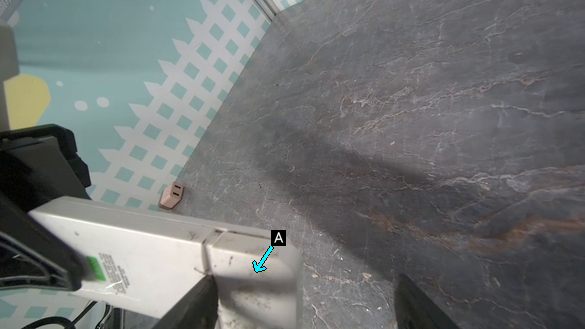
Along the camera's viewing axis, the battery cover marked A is 8.5 cm out.
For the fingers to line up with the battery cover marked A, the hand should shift 1.8 cm left.
